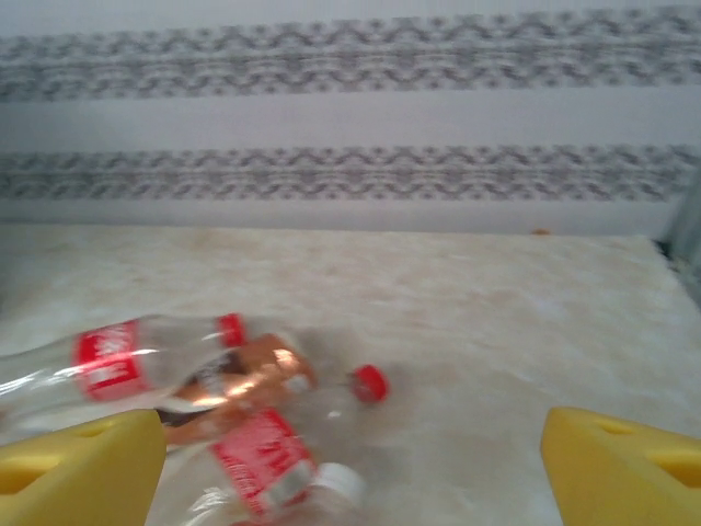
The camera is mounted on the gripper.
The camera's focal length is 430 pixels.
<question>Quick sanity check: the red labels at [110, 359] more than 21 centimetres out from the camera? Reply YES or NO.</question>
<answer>YES</answer>
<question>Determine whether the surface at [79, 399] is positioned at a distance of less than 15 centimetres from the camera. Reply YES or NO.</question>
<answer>NO</answer>
